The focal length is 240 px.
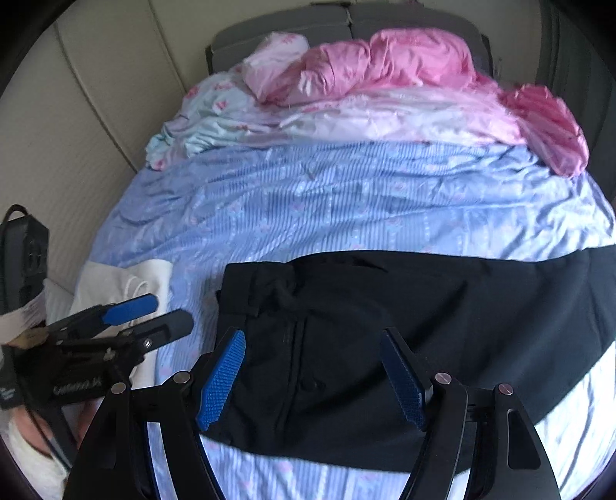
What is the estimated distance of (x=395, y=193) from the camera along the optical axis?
33.9cm

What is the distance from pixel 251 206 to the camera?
1.210ft

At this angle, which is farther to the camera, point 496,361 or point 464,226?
point 464,226

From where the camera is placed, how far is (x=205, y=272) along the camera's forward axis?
350 millimetres

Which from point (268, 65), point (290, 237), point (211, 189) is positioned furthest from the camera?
point (268, 65)

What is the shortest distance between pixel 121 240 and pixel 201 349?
1.243 ft

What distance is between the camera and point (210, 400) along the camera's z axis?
6.9 centimetres

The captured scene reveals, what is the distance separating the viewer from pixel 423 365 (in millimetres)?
77

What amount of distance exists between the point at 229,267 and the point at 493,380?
1.212 ft

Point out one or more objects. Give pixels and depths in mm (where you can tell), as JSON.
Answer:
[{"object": "sheeny striped blue sheet", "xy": [308, 200], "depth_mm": 361}, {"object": "glossy pink quilt", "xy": [404, 61]}]

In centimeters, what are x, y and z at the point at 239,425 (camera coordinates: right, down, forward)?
(-8.5, 18.9, 22.0)

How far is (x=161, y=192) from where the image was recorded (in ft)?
1.64

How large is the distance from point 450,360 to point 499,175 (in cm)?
37.6

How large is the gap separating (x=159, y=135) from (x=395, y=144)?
0.89m

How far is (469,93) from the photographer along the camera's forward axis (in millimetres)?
398

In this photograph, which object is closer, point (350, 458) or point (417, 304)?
point (350, 458)

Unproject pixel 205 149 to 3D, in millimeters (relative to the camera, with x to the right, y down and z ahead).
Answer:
(-297, -322, 555)

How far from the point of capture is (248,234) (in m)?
0.37
